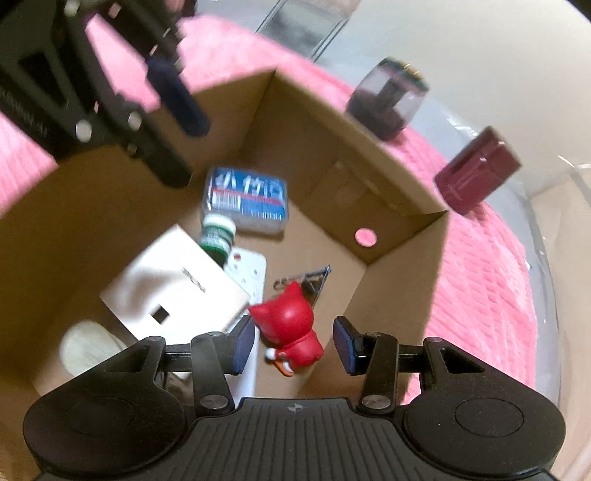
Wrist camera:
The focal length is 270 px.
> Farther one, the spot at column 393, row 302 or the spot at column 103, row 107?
The spot at column 393, row 302, by depth.
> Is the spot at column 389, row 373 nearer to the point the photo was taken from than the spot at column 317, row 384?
yes
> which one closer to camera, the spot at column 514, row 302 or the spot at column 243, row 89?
The spot at column 243, row 89 sits closer.
